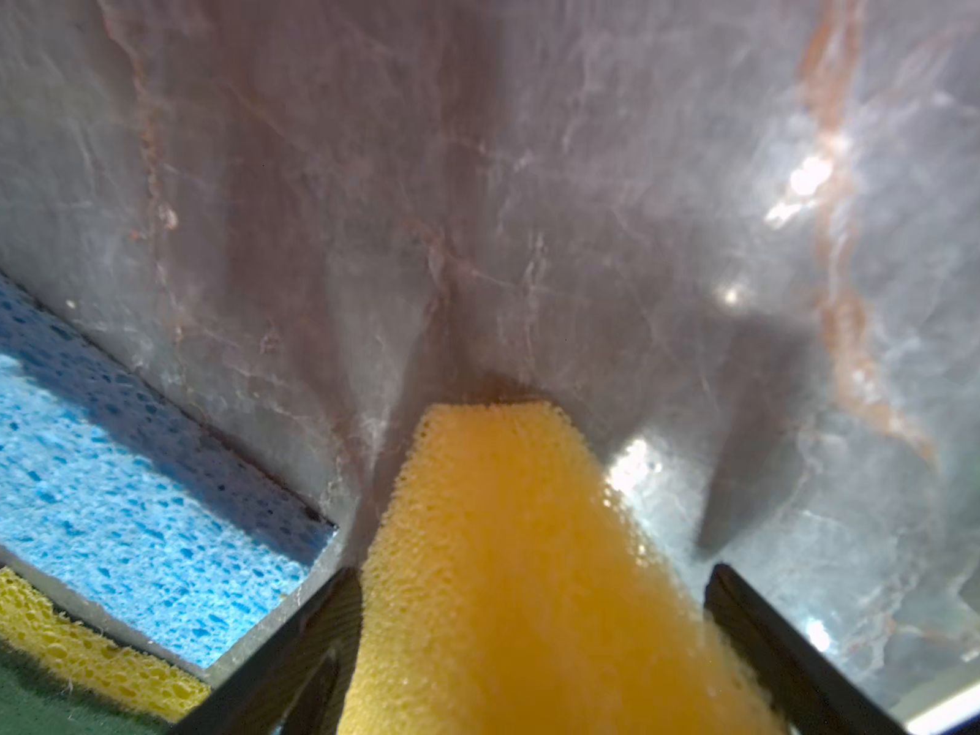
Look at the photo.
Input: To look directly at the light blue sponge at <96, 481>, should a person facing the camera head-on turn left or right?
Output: right
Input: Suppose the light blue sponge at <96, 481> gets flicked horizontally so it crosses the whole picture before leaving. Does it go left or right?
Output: right
